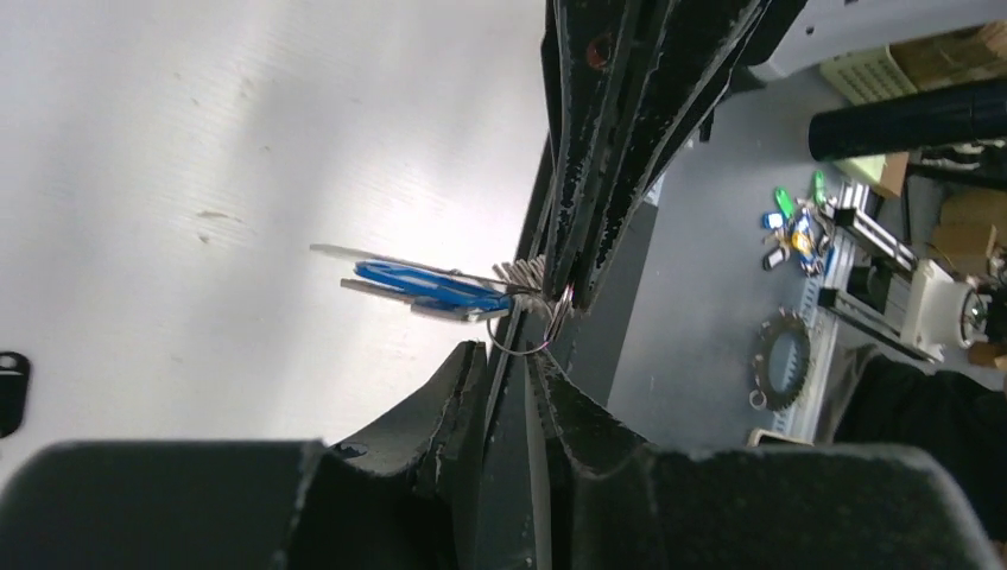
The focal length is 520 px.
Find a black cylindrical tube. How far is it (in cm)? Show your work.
Position in the image: (952, 115)
Edge pixels: (905, 96), (912, 149)
Size in the image = sqrt((912 - 905)**2 + (149 - 96)**2) = 53 px
Actual size ~ 6.6 cm
Depth = focal length * actual size / size in the image = 520 * 6.6 / 53 = 64.8 cm
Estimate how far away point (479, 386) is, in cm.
10.9
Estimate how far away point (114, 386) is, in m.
0.310
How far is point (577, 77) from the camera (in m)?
0.099
